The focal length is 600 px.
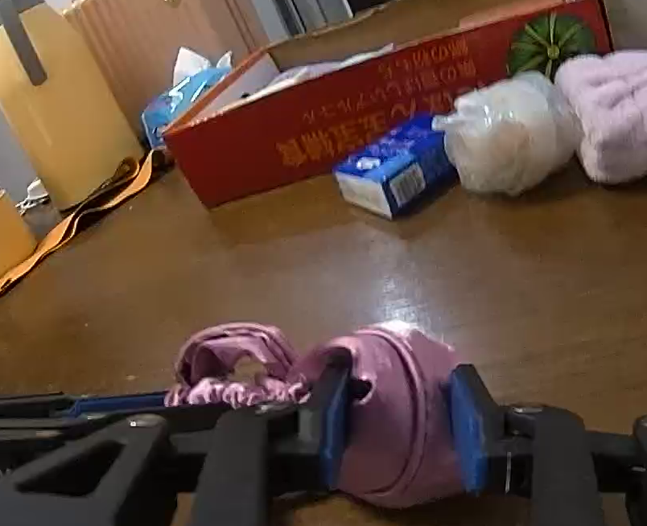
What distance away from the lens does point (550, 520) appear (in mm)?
63

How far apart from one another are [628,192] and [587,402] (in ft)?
0.412

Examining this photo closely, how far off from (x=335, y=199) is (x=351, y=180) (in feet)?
0.138

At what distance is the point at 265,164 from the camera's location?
433 mm

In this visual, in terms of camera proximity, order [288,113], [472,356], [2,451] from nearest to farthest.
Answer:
[2,451] < [472,356] < [288,113]

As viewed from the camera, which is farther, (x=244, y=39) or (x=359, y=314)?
(x=244, y=39)

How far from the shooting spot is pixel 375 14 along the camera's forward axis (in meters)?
0.555

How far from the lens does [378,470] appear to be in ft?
0.435

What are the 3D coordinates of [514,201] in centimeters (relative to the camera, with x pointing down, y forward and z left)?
(-3.1, 28.8, -9.5)

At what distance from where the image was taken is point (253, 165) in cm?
43.5

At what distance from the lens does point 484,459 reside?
90mm

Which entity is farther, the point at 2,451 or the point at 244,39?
the point at 244,39

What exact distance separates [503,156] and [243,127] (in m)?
0.211

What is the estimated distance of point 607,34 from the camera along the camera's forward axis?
0.310 meters

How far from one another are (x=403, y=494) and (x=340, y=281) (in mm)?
172

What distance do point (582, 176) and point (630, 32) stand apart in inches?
9.34

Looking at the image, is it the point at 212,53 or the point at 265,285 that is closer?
the point at 265,285

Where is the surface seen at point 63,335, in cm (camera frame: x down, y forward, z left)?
(5.3, 40.1, 18.7)

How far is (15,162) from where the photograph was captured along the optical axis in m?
3.672

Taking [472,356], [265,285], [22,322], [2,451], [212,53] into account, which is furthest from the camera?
[212,53]

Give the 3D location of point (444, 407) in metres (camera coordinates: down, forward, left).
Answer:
(0.033, 0.133, -0.027)

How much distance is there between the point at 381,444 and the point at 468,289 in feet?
0.422

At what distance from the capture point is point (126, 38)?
732mm
